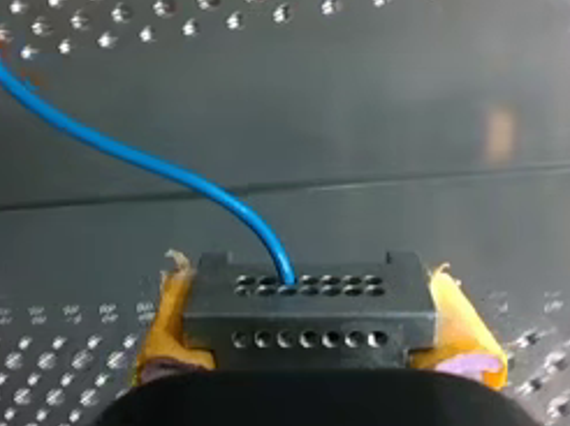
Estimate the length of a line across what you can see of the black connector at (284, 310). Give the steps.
Real size: about 4.0 cm
Edge pixels: (186, 310), (434, 310)
Size in pixels = 434 - 186 = 248 px
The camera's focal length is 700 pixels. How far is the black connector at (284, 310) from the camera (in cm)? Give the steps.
Distance = focal length * real size / size in pixels = 700 * 4.0 / 248 = 11.3 cm
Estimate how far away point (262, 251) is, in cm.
30.3
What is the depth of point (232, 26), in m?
0.283
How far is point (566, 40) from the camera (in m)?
0.248
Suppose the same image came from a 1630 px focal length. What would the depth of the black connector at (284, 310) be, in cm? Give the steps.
Distance = focal length * real size / size in pixels = 1630 * 4.0 / 248 = 26.3 cm
